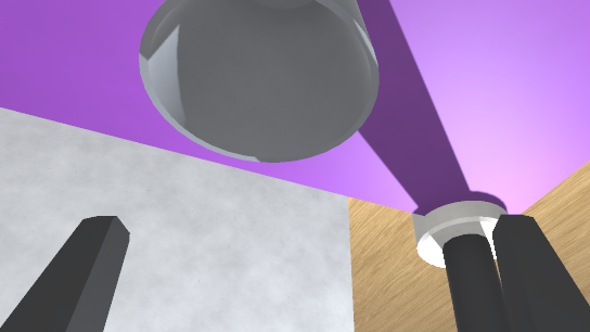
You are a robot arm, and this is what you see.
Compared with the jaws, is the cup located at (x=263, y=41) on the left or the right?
left

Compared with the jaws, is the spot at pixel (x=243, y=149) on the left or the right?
left

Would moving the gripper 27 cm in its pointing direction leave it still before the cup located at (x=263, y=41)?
no

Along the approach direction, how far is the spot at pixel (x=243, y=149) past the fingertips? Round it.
0.06 m

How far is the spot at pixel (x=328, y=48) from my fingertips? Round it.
0.12 m

